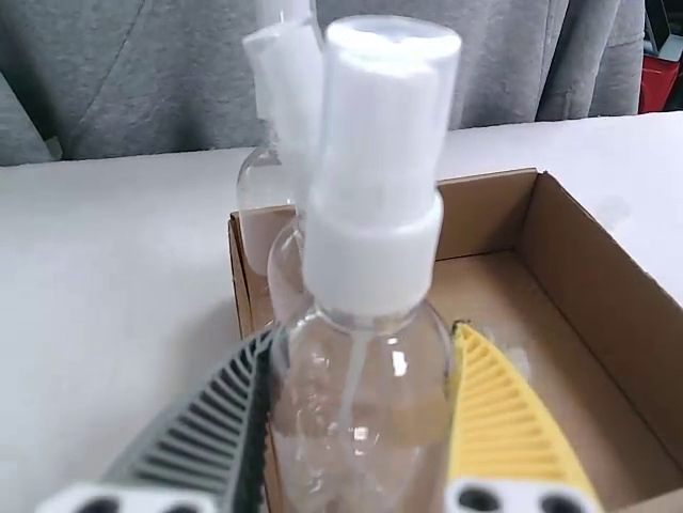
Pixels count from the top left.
Estimate the camera's range to the cardboard box at (575, 267). Use centimetres. Digits only.
29.0
What depth does the camera see the spot at pixel (603, 283) at in centimetres? Digits only.
27.0
distance camera the spot at pixel (77, 257)
Use centimetres. Digits only.
35.3
Quick sanity check: the spot at pixel (585, 366) more than 50 centimetres out from the camera? True or false?
false
Depth of the spot at pixel (115, 252) from the viewer in centimetres? Digits only.
35.7
